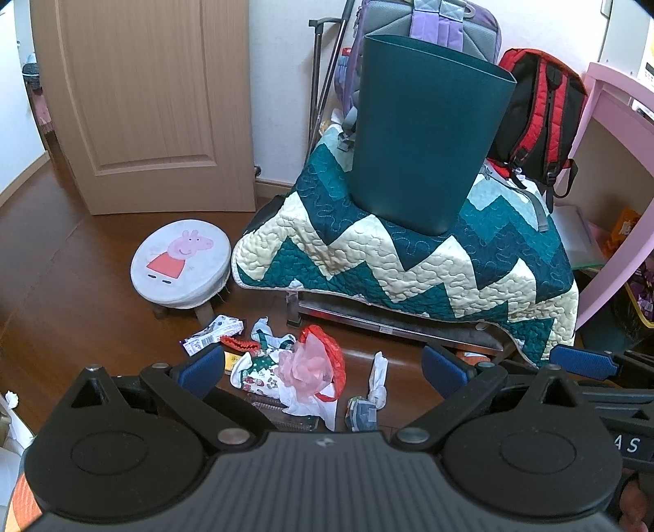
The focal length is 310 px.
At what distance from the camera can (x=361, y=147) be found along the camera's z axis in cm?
44.7

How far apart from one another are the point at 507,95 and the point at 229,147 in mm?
811

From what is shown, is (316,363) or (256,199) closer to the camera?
(316,363)

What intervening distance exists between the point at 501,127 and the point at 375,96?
1.537 ft

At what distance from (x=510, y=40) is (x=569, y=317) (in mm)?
702

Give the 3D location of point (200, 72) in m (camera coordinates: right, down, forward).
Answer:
(-0.345, -0.557, 0.675)

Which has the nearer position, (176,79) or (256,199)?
(176,79)

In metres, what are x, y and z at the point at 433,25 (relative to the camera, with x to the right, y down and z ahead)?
(0.211, -0.474, 0.422)

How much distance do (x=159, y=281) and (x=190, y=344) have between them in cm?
17.2

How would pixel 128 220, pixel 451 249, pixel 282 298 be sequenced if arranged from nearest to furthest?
pixel 451 249, pixel 282 298, pixel 128 220

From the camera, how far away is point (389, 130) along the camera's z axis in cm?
39.3

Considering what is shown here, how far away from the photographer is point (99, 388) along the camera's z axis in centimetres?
7.2

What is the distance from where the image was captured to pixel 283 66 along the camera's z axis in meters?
0.748

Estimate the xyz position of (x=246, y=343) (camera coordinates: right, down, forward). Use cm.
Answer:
(-18.4, 17.1, 70.5)

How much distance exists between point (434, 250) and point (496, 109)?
251 millimetres

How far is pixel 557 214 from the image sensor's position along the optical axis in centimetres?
74.5

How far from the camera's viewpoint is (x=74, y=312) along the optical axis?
75.5cm

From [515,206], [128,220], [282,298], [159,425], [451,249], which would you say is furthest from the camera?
[128,220]

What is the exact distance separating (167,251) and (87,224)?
0.701 meters

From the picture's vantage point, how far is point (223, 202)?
105.0 centimetres

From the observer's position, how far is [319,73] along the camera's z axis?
71.5 centimetres

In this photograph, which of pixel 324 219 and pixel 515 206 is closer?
pixel 324 219

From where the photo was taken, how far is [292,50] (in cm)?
70.7
